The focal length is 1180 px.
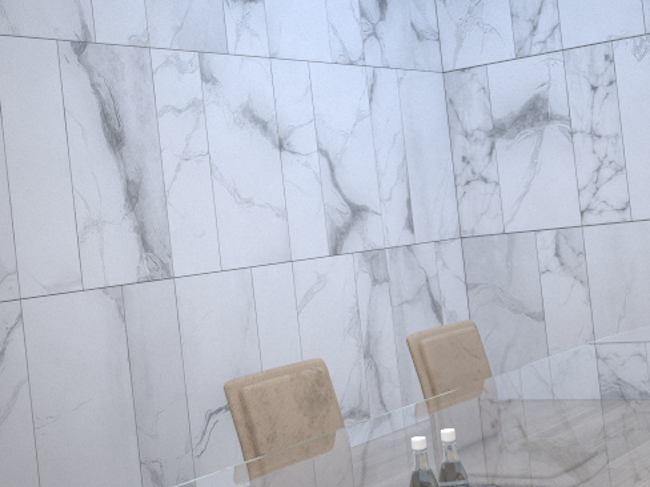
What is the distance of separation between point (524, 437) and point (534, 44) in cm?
571

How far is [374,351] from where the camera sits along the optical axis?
7.84 meters

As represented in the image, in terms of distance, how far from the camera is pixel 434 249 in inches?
335

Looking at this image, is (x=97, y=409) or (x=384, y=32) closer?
(x=97, y=409)

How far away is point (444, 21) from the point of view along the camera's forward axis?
345 inches

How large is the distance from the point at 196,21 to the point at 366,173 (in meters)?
1.75

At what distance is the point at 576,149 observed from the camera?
8177 mm

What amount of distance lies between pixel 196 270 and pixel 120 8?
147 centimetres

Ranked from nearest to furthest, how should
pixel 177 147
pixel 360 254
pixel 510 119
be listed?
pixel 177 147 < pixel 360 254 < pixel 510 119

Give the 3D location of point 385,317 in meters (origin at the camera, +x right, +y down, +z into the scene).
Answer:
(0.41, 0.50, 7.96)

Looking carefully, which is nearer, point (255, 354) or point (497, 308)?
point (255, 354)

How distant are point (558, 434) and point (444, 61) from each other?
6084mm

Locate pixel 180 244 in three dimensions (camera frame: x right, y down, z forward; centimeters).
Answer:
(-78, 0, 650)

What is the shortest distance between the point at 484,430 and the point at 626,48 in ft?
17.4

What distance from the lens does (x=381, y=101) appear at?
8127 mm

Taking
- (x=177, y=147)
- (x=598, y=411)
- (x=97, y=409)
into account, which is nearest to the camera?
(x=598, y=411)

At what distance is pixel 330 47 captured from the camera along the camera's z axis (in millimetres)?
7717

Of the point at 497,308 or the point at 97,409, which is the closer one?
the point at 97,409

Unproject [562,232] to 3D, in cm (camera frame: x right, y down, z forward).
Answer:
(169, -8, 829)

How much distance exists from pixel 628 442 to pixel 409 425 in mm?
775

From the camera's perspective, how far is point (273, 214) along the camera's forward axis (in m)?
7.13

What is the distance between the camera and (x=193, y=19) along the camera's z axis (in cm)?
672

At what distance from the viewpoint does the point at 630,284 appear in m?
8.01
